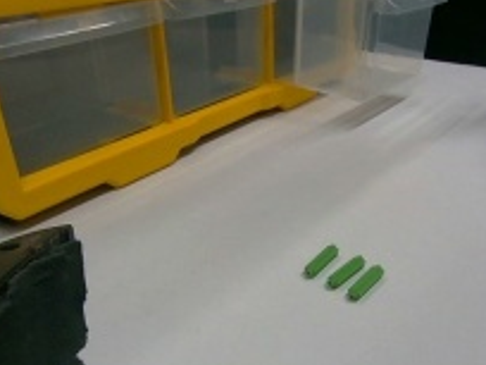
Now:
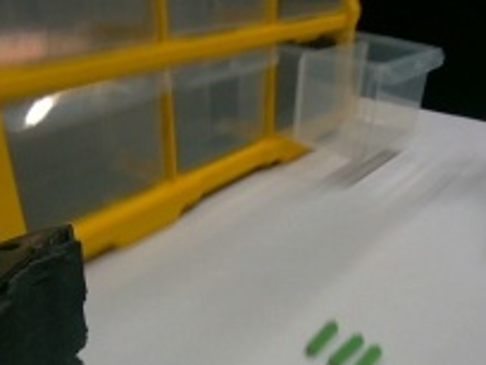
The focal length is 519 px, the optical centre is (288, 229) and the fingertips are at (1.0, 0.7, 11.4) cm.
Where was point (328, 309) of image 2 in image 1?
[328, 236]
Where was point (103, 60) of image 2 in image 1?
out of view
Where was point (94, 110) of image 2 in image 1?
[82, 39]
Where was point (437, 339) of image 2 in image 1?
[441, 261]
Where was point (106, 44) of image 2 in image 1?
out of view
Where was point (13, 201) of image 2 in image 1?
out of view
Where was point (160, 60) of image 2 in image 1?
out of view
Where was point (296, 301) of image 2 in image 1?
[295, 230]
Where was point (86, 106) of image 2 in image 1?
[73, 33]
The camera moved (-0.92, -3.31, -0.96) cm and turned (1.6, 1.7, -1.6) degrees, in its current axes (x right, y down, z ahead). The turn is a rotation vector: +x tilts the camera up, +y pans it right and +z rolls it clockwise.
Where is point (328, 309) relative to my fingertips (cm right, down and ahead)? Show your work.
In image 1: (328, 236)
Lens distortion: small
With the camera's turn undone = (328, 236) rotated by (-1.6, -1.7, 1.6) degrees = (312, 251)
Disparity in y = 251 - 309 = -58 px
Pixels from centre = 251 - 229 = 22 px
Depth = (focal length * move down - pixels from centre * move ahead) / disparity = (519 * (-3.31) - 22 * (-0.96)) / (-58) = (-1717.89 - (-21.12)) / (-58) = -1696.77 / (-58) = 29.3 cm
Right of the camera = (x - centre x) * depth / focal length = (328 - 288) * 29.3 / 519 = 2.3 cm
Down from the camera = (y - centre y) * depth / focal length = (309 - 229) * 29.3 / 519 = 4.5 cm
From the fingertips = (right, down, depth) - fingertips = (2.3, 4.5, 29.3) - (1.0, 0.7, 11.4) = (1.3, 3.8, 17.9) cm
Would the fingertips close on that exact spot? no
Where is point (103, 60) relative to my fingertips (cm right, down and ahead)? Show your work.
In image 1: out of view, so can't triangulate
Estimated depth ≈ 29.2 cm
Right of the camera = (x - centre x) * depth / focal length = (103 - 288) * 29.2 / 519 = -10.4 cm
Down from the camera = (y - centre y) * depth / focal length = (60 - 229) * 29.2 / 519 = -9.5 cm
From the fingertips = (right, down, depth) - fingertips = (-10.4, -9.5, 29.2) - (1.0, 0.7, 11.4) = (-11.4, -10.2, 17.8) cm
Would the fingertips close on that exact spot? no
